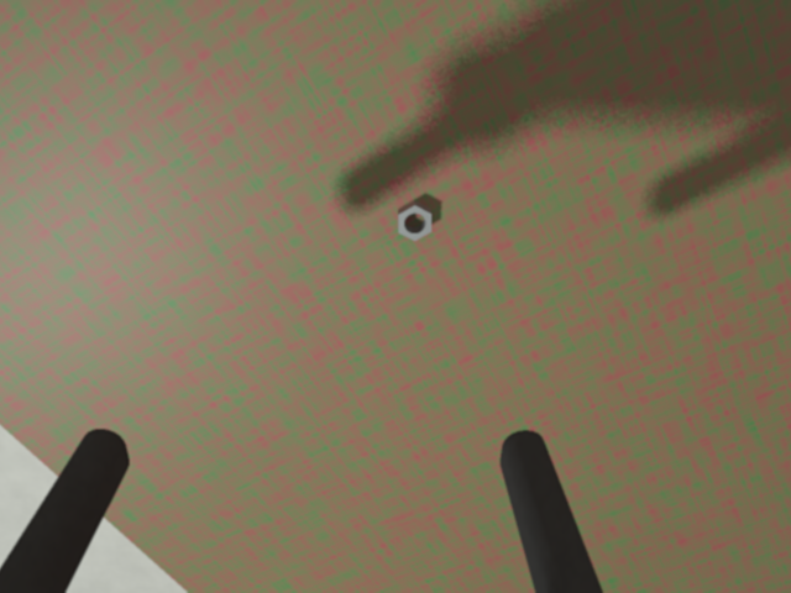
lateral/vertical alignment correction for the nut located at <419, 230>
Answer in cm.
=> right by 3.5 cm, then up by 3.0 cm
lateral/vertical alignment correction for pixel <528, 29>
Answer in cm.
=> right by 7.1 cm, then up by 10.3 cm
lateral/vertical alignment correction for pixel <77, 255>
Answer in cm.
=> left by 10.7 cm, then up by 1.7 cm
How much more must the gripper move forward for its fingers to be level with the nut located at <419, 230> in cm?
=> approx. 9.4 cm
